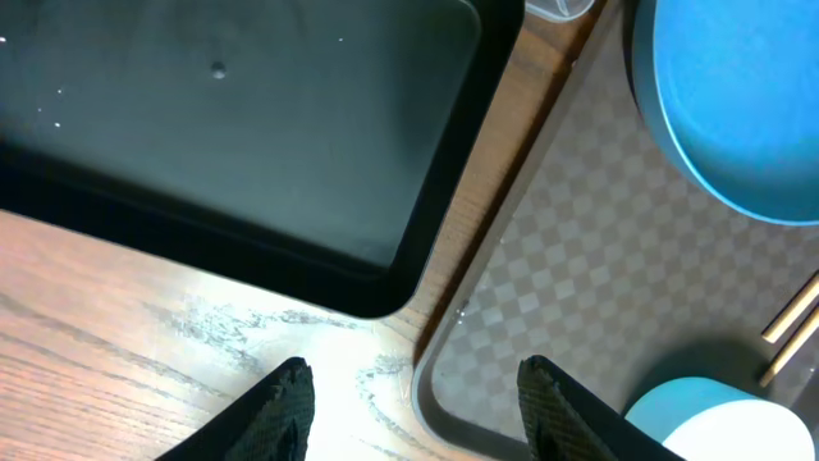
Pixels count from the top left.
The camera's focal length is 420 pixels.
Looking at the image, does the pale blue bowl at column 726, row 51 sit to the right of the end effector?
Yes.
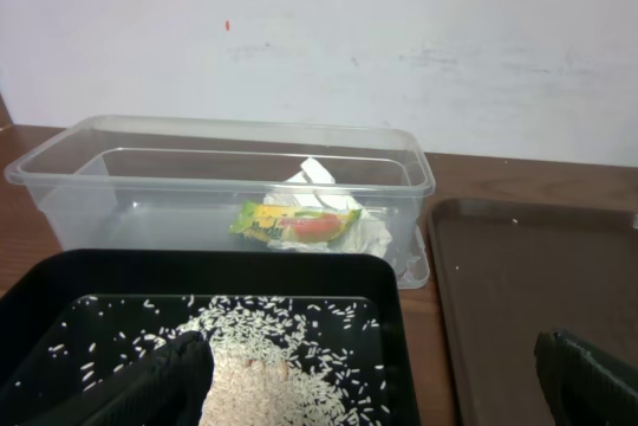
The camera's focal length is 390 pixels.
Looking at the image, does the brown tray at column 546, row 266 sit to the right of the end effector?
Yes.
